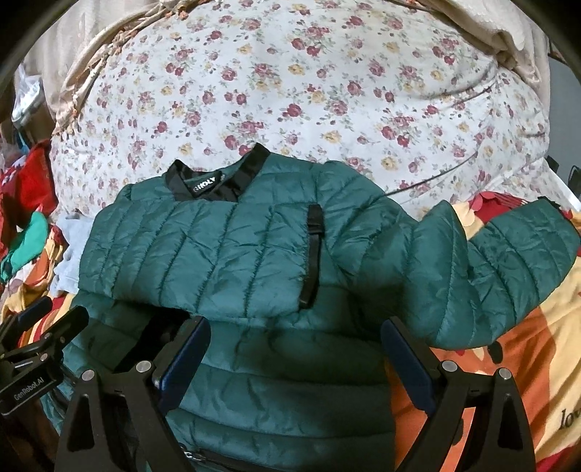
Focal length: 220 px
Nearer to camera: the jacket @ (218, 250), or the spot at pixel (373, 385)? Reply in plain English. In the depth comparison of the jacket @ (218, 250) and the spot at pixel (373, 385), the closer one is the spot at pixel (373, 385).
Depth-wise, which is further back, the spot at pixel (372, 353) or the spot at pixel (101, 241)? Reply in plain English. Comparing the spot at pixel (101, 241) and the spot at pixel (372, 353), the more distant object is the spot at pixel (101, 241).
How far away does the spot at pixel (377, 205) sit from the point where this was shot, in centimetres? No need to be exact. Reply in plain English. Looking through the camera, the spot at pixel (377, 205) is about 25 cm away.
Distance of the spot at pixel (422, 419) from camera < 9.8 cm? No
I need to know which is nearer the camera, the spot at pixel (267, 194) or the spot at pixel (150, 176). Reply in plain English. Checking the spot at pixel (267, 194) against the spot at pixel (150, 176), the one with less depth is the spot at pixel (267, 194).
